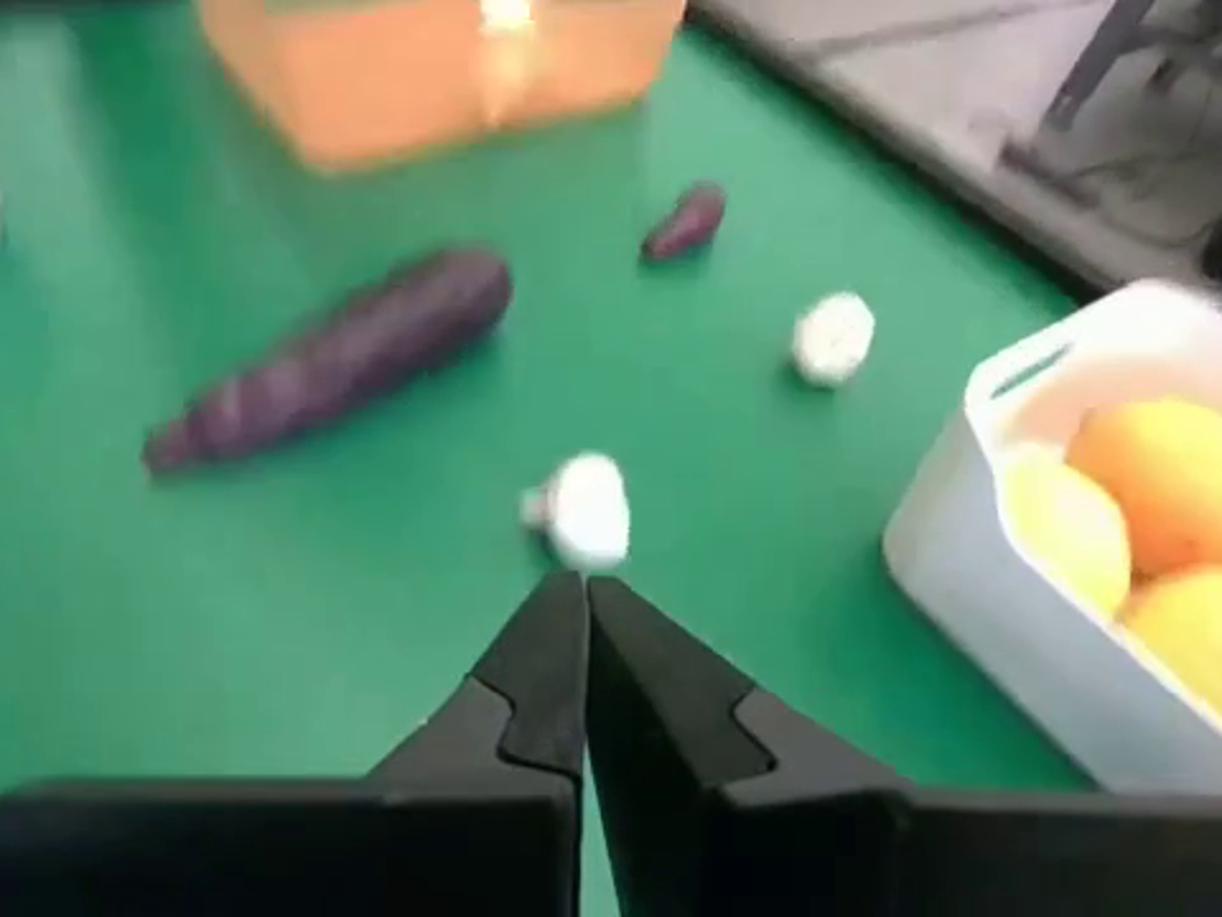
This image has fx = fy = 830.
1. open gripper how much for the long dark purple eggplant at column 403, row 322? Report lengths in m. Answer in a sentence.
The real-world width of the long dark purple eggplant at column 403, row 322 is close to 0.033 m.
2. Give me the longest visible dimension of the long dark purple eggplant at column 403, row 322. Report lengths in m. Answer in a sentence.
Measured end to end, the long dark purple eggplant at column 403, row 322 is approximately 0.160 m.
3. Which is farther away in this picture, the small eggplant at column 681, row 233 or the long dark purple eggplant at column 403, row 322? Answer in a sentence.
Ranking the small eggplant at column 681, row 233 and the long dark purple eggplant at column 403, row 322 by depth, the farther comes out as the small eggplant.
